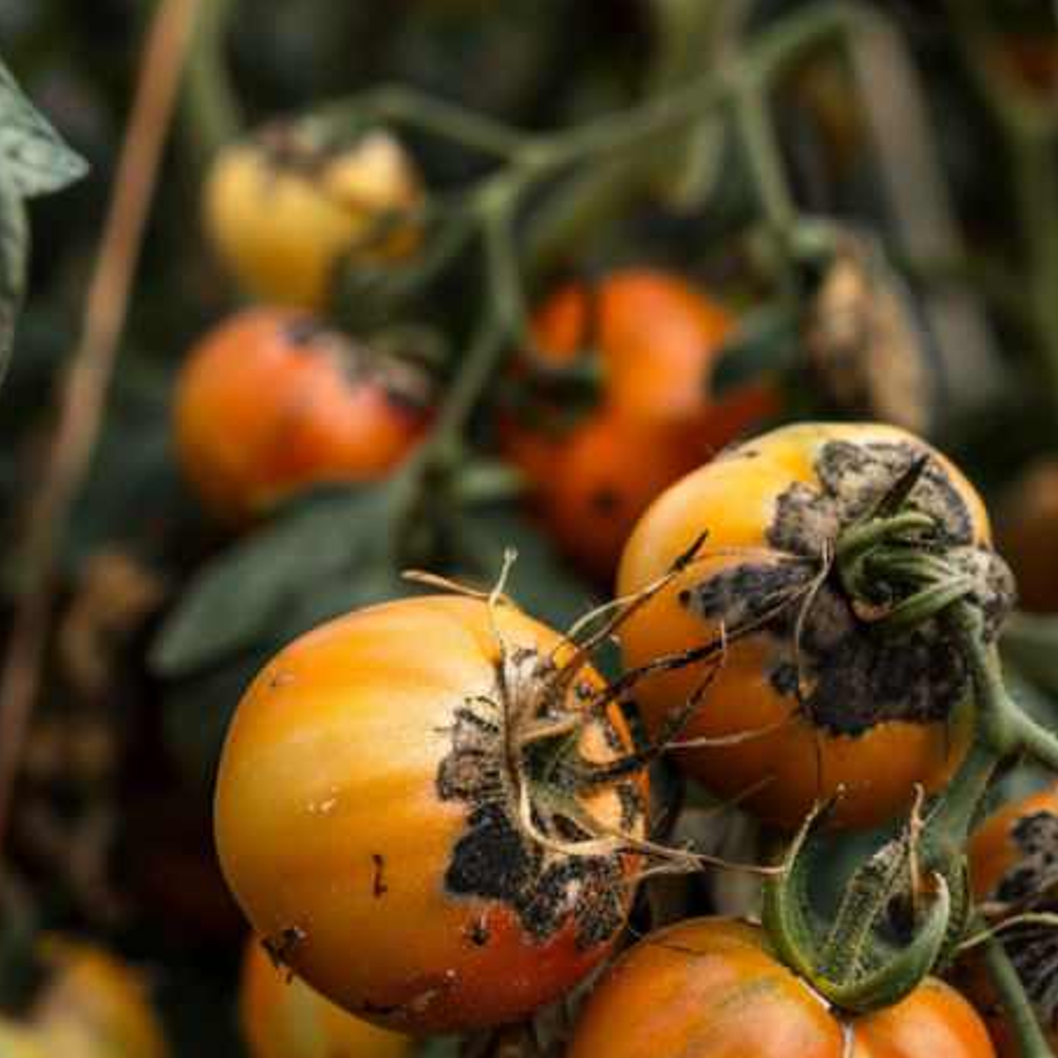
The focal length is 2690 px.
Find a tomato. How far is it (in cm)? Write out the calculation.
Position in the image: (430, 816)
Endpoints: (335, 620), (521, 1012)
Span in pixels = √((521 − 335)² + (1012 − 620)²) = 434 px
Physical span ≈ 5.6 cm
Depth = focal length × physical span / span in pixels = 2690 × 5.6 / 434 = 34.7 cm
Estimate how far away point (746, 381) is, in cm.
56.4
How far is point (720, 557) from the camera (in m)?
0.364
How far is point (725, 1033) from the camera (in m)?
0.354
